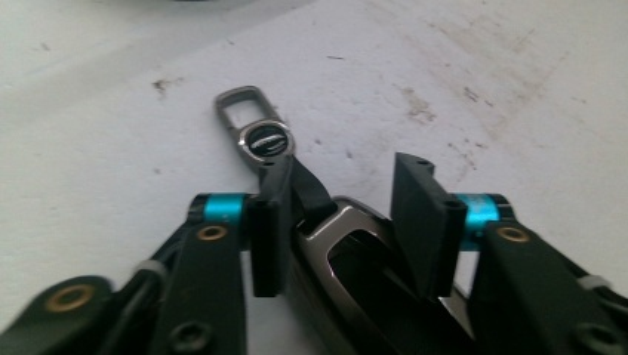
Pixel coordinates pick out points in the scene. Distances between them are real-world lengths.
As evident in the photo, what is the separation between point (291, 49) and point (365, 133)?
0.060 meters

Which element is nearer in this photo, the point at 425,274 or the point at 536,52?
the point at 425,274

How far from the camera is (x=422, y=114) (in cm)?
14.9

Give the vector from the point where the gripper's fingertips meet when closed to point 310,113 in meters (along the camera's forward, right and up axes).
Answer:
(0.030, -0.012, 0.035)

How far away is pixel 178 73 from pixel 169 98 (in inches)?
0.61

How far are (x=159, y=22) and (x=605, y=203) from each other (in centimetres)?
22.2

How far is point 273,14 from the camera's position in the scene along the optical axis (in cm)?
17.4

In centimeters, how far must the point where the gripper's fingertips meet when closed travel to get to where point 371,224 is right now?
2.3

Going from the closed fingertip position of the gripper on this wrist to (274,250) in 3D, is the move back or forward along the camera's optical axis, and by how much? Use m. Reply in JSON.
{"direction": "back", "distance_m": 0.036}

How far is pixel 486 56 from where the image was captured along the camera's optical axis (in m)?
0.173

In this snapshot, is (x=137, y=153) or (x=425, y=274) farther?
(x=137, y=153)

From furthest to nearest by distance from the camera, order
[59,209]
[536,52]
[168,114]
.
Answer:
[536,52]
[168,114]
[59,209]

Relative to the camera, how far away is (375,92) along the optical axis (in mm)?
152

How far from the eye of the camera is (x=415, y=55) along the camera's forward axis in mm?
168

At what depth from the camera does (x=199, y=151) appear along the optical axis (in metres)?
0.127

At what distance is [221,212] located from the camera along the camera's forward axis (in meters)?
0.078

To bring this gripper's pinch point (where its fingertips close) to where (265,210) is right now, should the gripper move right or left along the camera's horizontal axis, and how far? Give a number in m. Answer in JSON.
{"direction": "left", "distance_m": 0.021}

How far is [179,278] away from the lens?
0.055m

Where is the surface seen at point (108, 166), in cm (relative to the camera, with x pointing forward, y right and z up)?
(12.0, -7.7, 0.4)

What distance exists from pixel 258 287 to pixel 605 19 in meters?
0.267

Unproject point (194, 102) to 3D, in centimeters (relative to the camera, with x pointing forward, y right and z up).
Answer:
(13.8, -5.1, 3.2)

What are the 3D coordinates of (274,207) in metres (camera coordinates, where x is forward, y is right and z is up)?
(0.073, -0.009, -0.007)

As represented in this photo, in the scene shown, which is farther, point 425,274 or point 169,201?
point 169,201

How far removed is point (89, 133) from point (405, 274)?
12.8cm

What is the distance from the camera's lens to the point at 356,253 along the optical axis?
0.091m

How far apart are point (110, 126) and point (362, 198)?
0.105 meters

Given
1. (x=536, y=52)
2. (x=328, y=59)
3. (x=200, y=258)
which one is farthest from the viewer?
(x=536, y=52)
